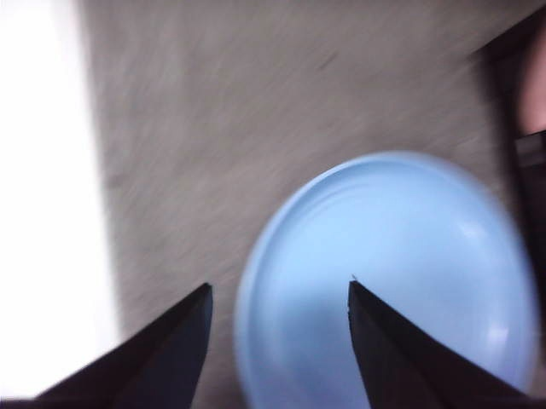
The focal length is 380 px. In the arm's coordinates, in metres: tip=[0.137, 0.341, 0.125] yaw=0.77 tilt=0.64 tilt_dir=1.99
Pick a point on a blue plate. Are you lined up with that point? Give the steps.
Blue plate: pixel (401, 221)
Where the gripper would land, going straight down: (242, 293)
Offset right in the image ≈ 0.106 m
Offset up in the image ≈ 0.046 m
Image right, in the arm's axes = (cos(yaw), sin(yaw)) = (cos(0.77), sin(0.77)) = (0.718, 0.696)
Image up, in the arm's axes = (-sin(yaw), cos(yaw)) = (-0.696, 0.718)
Move = offset right × image right + offset up × image up = 0.106 × (0.718, 0.696) + 0.046 × (-0.696, 0.718) = (0.044, 0.107) m
New position = tip + move = (0.137, 0.341) + (0.044, 0.107) = (0.181, 0.448) m
Distance to move = √(0.044² + 0.107²) = 0.116 m
Lined up (within 0.02 m)? 0.116 ≥ 0.02, so no
